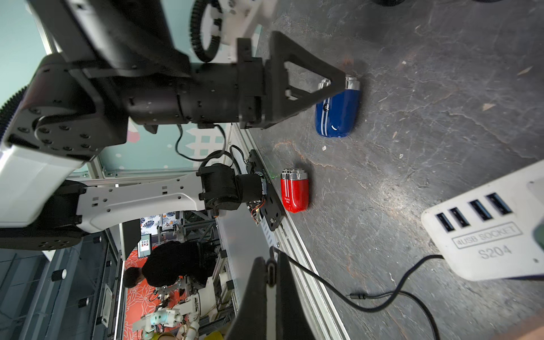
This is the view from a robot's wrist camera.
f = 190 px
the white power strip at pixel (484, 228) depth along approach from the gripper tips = 3.2 cm
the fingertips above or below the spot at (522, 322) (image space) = above
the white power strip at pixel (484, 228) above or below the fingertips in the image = above
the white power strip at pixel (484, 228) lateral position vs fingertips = right by 14.1 cm
